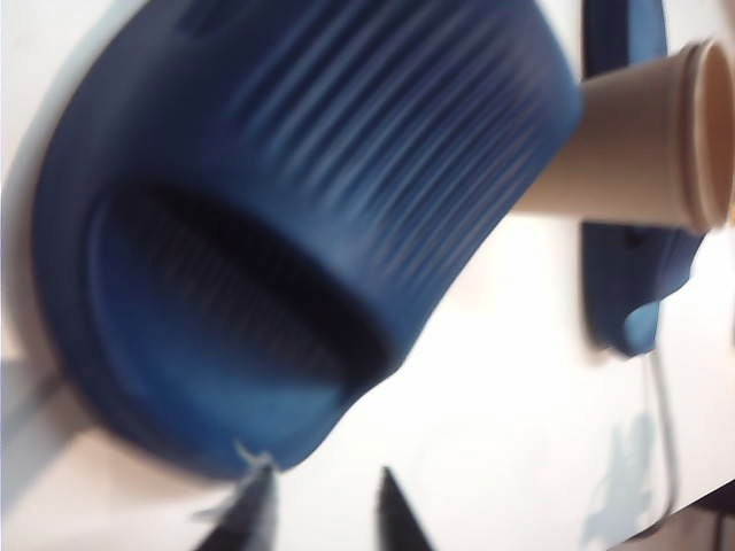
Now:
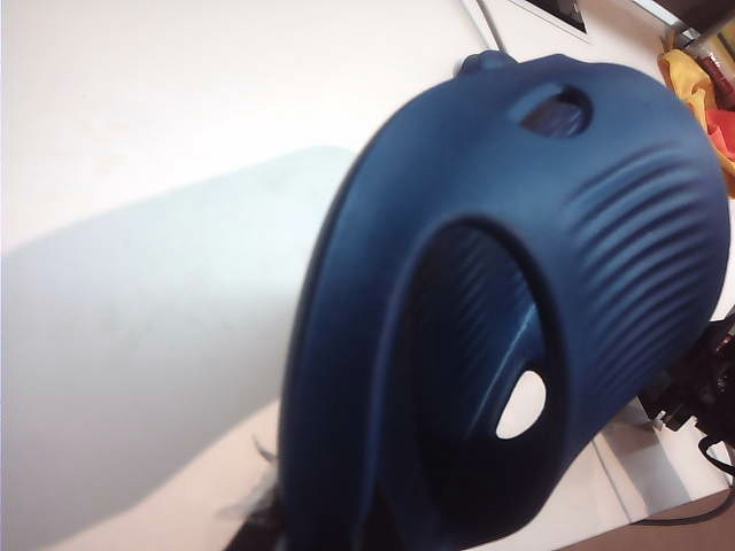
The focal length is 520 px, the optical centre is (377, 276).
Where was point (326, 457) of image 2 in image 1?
moved
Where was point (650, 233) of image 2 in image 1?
moved
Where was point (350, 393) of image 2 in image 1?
moved
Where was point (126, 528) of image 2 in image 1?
out of view
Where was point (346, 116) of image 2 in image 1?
out of view
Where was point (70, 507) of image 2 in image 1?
out of view
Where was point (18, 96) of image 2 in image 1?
out of view
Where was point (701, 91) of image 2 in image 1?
out of view
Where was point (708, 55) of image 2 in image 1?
out of view
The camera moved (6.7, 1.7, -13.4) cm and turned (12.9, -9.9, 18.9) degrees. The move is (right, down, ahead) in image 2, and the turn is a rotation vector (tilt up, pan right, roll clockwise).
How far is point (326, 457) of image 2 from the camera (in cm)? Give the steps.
Match in image 1: it moved, so can't triangulate
Depth ≈ 8.8 cm
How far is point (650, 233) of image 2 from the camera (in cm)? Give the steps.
Match in image 1: it moved, so can't triangulate
Depth ≈ 10.8 cm
